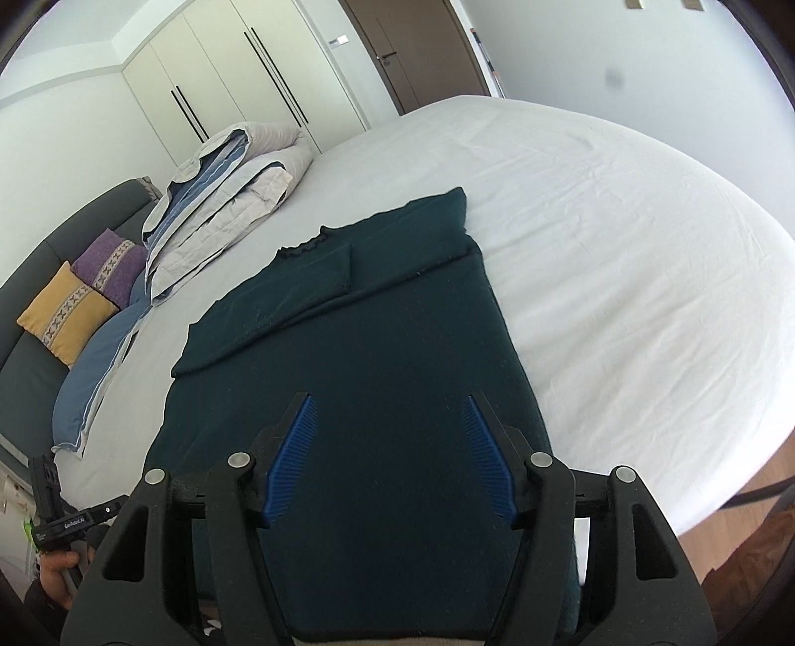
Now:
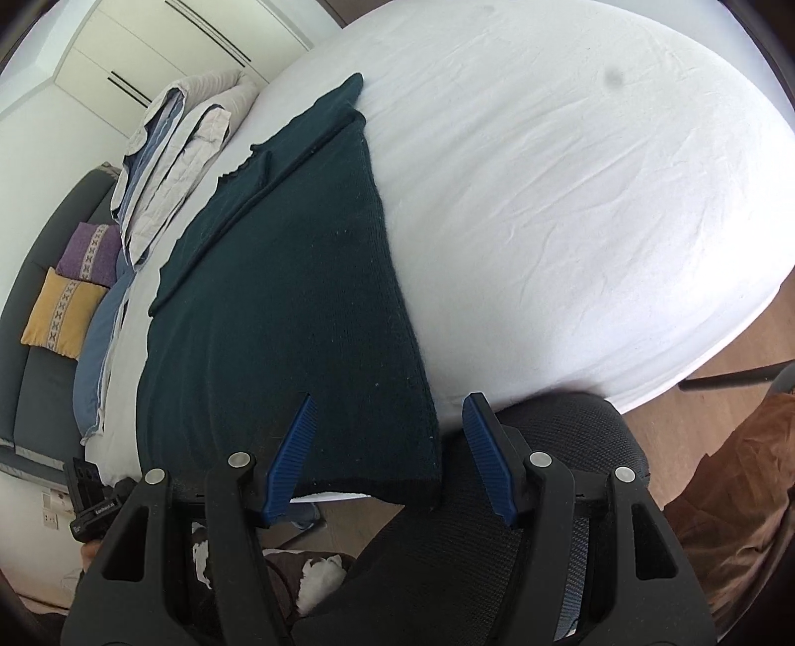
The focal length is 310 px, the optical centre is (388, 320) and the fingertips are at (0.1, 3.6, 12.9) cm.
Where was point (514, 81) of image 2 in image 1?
[637, 258]
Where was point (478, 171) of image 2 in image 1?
[627, 370]
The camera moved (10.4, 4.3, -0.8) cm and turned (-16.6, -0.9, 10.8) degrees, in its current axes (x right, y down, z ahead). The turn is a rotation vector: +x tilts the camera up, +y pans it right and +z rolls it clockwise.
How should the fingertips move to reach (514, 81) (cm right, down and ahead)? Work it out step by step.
Match in image 1: (637, 258)
Lens distortion: too large to triangulate
Estimated depth ≈ 17.9 cm
Right of the camera ≈ 10.2 cm
Down from the camera ≈ -19.5 cm
From the fingertips = (right, down, depth) - fingertips = (10.2, -19.5, 17.9) - (0.1, 3.6, 12.9) = (10.1, -23.1, 5.0) cm
Would closing now pinch that exact spot? no
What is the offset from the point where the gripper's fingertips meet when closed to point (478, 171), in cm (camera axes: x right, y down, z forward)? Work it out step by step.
Match in image 1: (627, 370)
Lens distortion: too large to triangulate
Estimated depth ≈ 15.9 cm
Right of the camera ≈ 5.2 cm
Down from the camera ≈ -8.6 cm
From the fingertips = (right, down, depth) - fingertips = (5.2, -8.6, 15.9) - (0.1, 3.6, 12.9) = (5.1, -12.2, 3.0) cm
Would closing now pinch that exact spot? no
